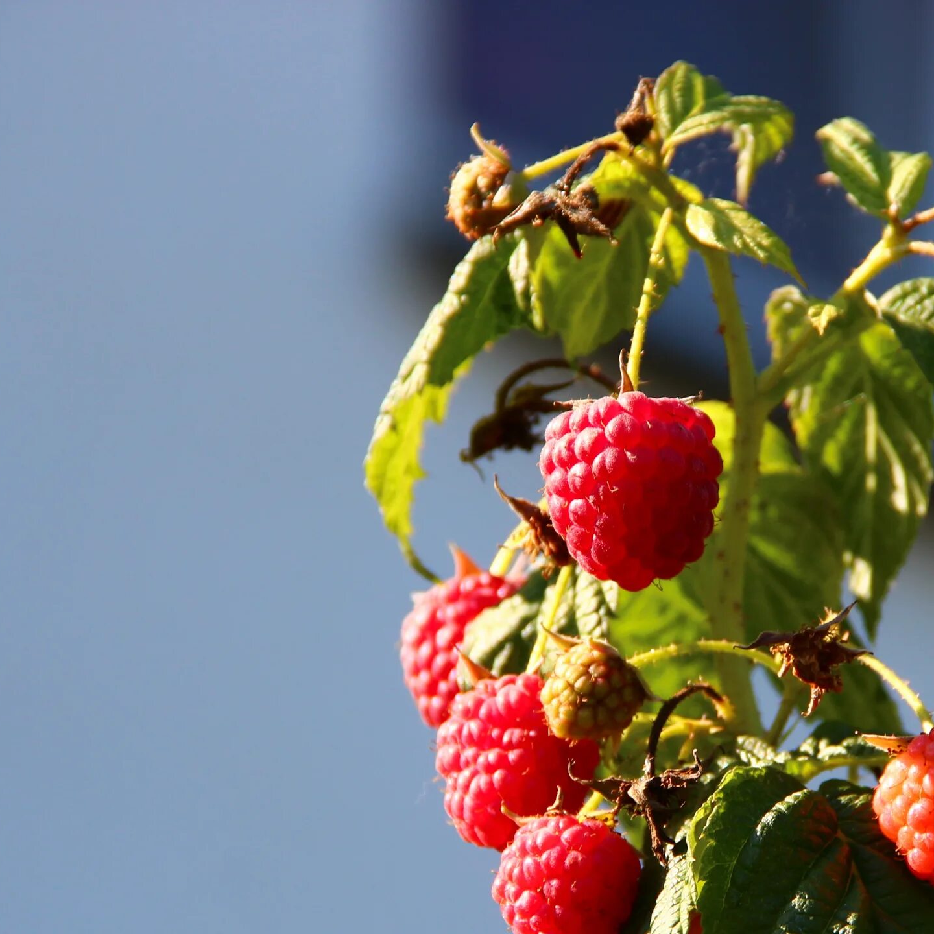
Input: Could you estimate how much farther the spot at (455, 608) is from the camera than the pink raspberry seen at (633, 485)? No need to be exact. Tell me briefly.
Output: Around 2 in, I think.
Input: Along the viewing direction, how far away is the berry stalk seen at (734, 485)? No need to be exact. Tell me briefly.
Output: 10 in or so.
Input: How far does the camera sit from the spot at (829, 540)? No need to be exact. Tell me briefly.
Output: Looks like 11 in.
